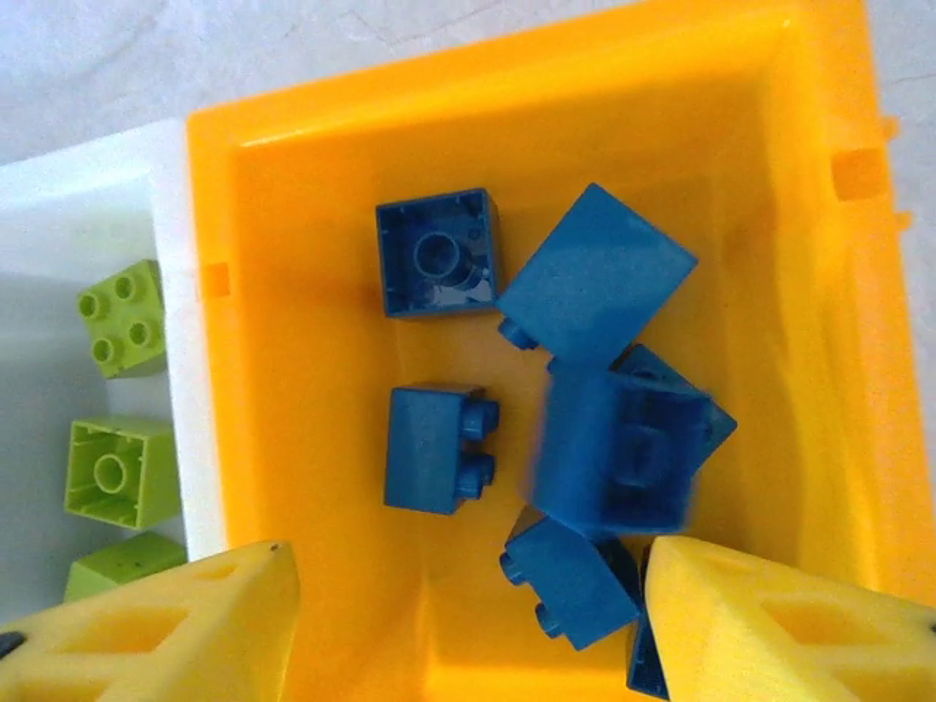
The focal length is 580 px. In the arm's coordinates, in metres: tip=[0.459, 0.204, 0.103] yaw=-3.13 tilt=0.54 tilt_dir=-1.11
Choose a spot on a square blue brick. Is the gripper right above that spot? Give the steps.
Square blue brick: at (436, 240)
Spot straight below the gripper: (538, 475)
Offset right in the picture ≈ -0.024 m
Offset up in the picture ≈ 0.067 m
Picture right, in the arm's axes = (cos(yaw), sin(yaw)) = (cos(-3.13), sin(-3.13)) = (-1.000, -0.012)
Picture up, in the arm's axes = (-sin(yaw), cos(yaw)) = (0.012, -1.000)
Move = offset right × picture right + offset up × picture up = -0.024 × (-1.000, -0.012) + 0.067 × (0.012, -1.000) = (0.025, -0.067) m
New position = tip + move = (0.459, 0.204) + (0.025, -0.067) = (0.484, 0.137) m
Distance to move = √(0.025² + (-0.067)²) = 0.072 m
Lined up (within 0.02 m)? 0.072 ≥ 0.02, so no
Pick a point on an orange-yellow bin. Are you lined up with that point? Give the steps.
Orange-yellow bin: at (726, 116)
Spot straight below the gripper: (538, 475)
Offset right in the picture ≈ 0.044 m
Offset up in the picture ≈ 0.080 m
Picture right, in the arm's axes = (cos(yaw), sin(yaw)) = (cos(-3.13), sin(-3.13)) = (-1.000, -0.012)
Picture up, in the arm's axes = (-sin(yaw), cos(yaw)) = (0.012, -1.000)
Move = offset right × picture right + offset up × picture up = 0.044 × (-1.000, -0.012) + 0.080 × (0.012, -1.000) = (-0.043, -0.081) m
New position = tip + move = (0.459, 0.204) + (-0.043, -0.081) = (0.416, 0.123) m
Distance to move = √((-0.043)² + (-0.081)²) = 0.092 m
Lined up (within 0.02 m)? 0.092 ≥ 0.02, so no
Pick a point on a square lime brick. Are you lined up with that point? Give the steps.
Square lime brick: at (122, 481)
Spot straight below the gripper: (538, 475)
Offset right in the picture ≈ -0.135 m
Offset up in the picture ≈ -0.004 m
Picture right, in the arm's axes = (cos(yaw), sin(yaw)) = (cos(-3.13), sin(-3.13)) = (-1.000, -0.012)
Picture up, in the arm's axes = (-sin(yaw), cos(yaw)) = (0.012, -1.000)
Move = offset right × picture right + offset up × picture up = -0.135 × (-1.000, -0.012) + (-0.004) × (0.012, -1.000) = (0.135, 0.006) m
New position = tip + move = (0.459, 0.204) + (0.135, 0.006) = (0.594, 0.210) m
Distance to move = √(0.135² + 0.006²) = 0.135 m
Lined up (within 0.02 m)? 0.135 ≥ 0.02, so no
